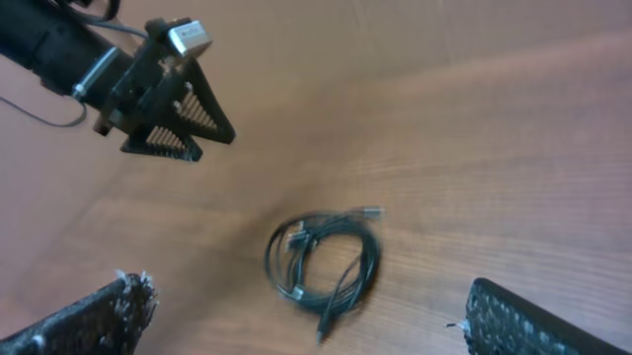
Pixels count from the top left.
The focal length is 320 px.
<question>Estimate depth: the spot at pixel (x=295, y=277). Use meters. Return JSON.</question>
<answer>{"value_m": 0.410}</answer>
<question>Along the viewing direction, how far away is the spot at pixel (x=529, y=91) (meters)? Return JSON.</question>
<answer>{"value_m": 0.455}</answer>
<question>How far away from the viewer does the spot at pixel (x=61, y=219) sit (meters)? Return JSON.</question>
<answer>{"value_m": 0.856}</answer>
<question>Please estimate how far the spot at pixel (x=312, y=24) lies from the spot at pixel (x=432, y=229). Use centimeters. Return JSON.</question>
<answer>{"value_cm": 48.8}</answer>
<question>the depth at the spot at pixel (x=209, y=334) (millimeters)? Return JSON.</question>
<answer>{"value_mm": 409}</answer>
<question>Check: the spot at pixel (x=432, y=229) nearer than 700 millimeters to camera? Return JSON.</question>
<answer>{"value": true}</answer>
